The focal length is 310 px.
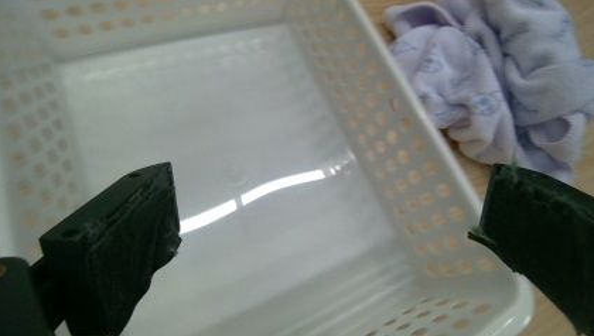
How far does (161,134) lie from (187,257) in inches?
3.63

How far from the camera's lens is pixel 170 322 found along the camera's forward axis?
18.3 cm

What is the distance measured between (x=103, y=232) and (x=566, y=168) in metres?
0.334

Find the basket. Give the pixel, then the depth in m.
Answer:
[280, 89], 0.262 m

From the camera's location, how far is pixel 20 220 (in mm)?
133

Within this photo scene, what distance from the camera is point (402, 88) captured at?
187mm

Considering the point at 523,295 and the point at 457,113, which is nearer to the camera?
the point at 523,295

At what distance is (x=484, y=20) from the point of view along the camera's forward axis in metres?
0.262

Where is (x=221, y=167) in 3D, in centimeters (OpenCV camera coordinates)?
(-5.6, 0.0, 22.6)

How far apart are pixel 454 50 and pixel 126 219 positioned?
0.281 metres

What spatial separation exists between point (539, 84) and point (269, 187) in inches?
8.69

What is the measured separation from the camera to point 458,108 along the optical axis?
24.9 cm

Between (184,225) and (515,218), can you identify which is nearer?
(515,218)

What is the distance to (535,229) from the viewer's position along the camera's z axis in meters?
0.072

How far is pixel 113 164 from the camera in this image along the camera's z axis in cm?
21.1

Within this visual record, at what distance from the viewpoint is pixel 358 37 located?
20.7cm

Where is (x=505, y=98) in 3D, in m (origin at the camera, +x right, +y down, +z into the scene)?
(0.171, -0.057, 0.249)

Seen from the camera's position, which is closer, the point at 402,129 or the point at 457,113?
the point at 402,129
